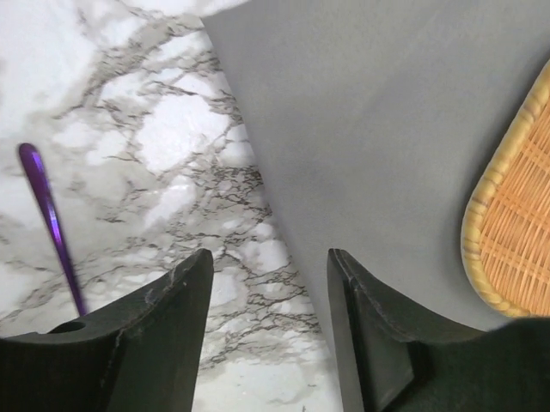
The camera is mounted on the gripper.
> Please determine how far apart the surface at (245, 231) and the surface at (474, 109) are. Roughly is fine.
Roughly 17 centimeters.
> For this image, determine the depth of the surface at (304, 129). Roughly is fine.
Roughly 23 centimeters.
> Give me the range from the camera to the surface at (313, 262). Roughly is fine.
Roughly 24 centimeters.
